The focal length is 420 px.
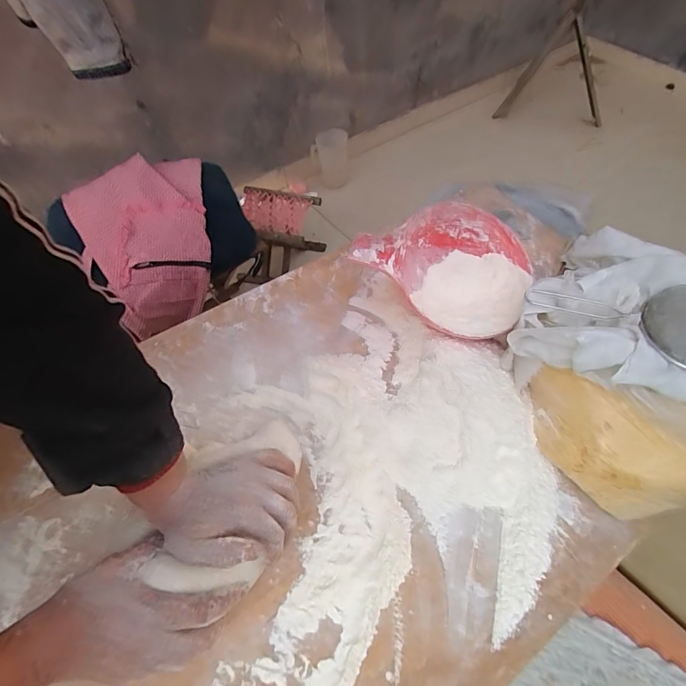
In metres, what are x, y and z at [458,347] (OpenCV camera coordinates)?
(0.138, 0.003, 0.483)

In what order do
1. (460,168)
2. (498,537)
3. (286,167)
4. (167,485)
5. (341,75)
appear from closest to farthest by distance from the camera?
(167,485), (498,537), (341,75), (286,167), (460,168)

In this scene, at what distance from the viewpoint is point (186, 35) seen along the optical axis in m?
0.900

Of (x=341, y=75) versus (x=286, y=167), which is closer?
(x=341, y=75)

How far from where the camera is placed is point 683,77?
1.329 m

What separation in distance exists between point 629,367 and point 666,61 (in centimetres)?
164.6

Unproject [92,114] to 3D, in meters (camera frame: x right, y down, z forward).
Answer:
(-0.546, -0.509, 0.942)

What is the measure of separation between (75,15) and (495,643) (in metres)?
0.859

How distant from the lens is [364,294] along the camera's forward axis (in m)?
0.582

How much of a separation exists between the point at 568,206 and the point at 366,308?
2.305 ft

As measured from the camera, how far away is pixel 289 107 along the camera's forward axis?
45.95 inches

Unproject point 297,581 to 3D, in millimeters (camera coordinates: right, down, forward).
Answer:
(-41, 226, 422)

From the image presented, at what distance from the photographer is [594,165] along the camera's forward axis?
55.11 inches

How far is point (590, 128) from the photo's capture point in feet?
4.792

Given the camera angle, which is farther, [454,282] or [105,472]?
[454,282]

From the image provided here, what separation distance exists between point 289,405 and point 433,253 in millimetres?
278

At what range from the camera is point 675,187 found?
130.2 centimetres

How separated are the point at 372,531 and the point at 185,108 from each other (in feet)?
3.559

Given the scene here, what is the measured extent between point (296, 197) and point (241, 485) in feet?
3.077

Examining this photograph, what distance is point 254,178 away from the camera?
1310 millimetres

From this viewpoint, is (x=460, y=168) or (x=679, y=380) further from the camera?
(x=460, y=168)

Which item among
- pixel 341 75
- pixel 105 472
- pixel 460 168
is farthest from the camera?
pixel 460 168

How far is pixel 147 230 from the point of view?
84.9 cm
